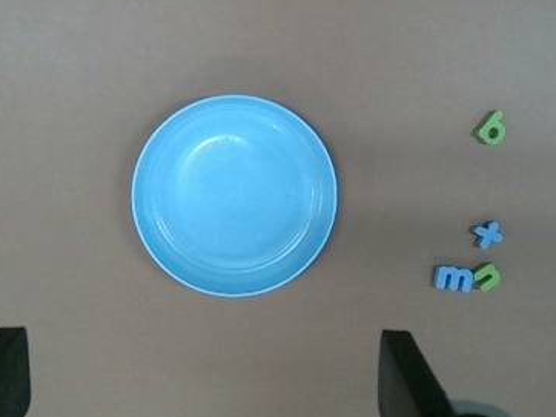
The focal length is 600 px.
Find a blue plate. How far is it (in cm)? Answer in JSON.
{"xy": [234, 195], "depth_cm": 59.7}
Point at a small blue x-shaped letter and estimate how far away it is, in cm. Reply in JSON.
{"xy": [487, 232], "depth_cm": 60.8}
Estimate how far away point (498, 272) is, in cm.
61.6
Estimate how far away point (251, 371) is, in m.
0.622
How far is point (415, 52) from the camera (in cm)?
59.5
